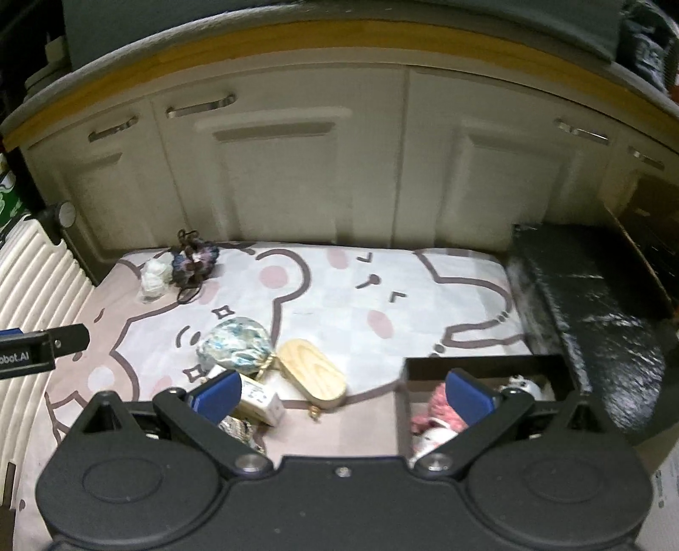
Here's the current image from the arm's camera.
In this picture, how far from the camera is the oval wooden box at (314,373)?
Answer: It's about 34.0 cm away.
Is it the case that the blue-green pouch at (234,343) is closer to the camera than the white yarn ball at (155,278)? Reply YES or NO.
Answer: YES
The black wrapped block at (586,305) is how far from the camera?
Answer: It's about 32.7 cm away.
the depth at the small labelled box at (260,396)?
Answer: 28.6 cm, roughly.
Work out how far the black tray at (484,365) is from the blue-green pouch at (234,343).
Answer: The distance is about 28.3 cm.
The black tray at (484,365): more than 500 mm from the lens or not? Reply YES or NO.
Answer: NO
